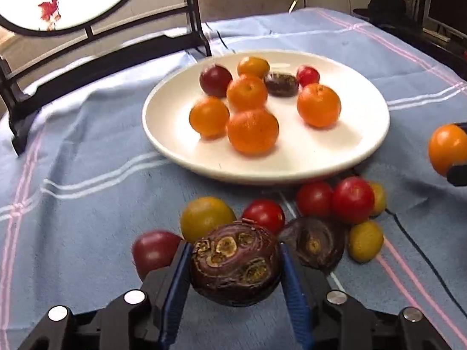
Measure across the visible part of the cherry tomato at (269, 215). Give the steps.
Actual span: about 2.6 cm
Opposite edges: (248, 205), (284, 222)
Span in pixels = sqrt((284 - 248)^2 + (222 - 205)^2) = 40 px
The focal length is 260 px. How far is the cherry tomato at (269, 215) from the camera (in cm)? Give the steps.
Depth = focal length * actual span / span in pixels = 260 * 2.6 / 40 = 16.9 cm
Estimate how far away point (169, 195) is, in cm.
21.9
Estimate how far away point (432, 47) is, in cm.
73.2
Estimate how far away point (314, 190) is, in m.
0.178
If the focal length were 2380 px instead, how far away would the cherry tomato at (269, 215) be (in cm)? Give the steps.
Depth = focal length * actual span / span in pixels = 2380 * 2.6 / 40 = 154.7 cm
